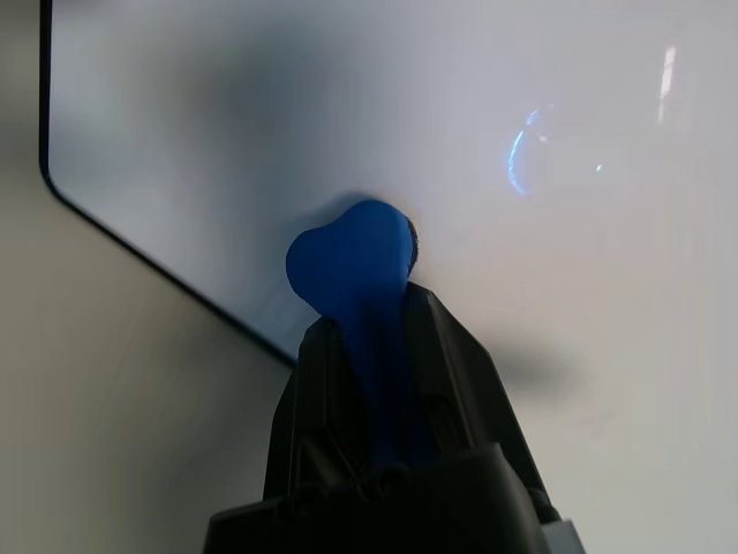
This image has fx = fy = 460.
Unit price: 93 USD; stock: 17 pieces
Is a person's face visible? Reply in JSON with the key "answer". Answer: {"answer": "no"}
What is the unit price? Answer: The unit price is 93 USD.
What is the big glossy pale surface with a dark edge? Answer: It looks like a whiteboard.
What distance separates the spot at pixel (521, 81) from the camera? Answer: 11.6 centimetres
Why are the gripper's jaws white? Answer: They're black, not white.
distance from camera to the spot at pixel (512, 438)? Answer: 8.2 centimetres
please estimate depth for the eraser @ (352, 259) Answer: 12.3 centimetres
